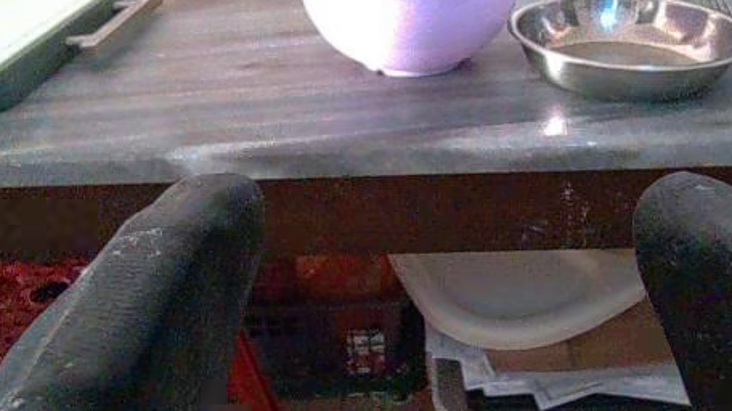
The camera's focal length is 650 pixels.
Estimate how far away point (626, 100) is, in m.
0.350
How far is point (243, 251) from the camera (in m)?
0.091
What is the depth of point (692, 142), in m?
0.321
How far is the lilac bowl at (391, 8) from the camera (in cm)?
37.1
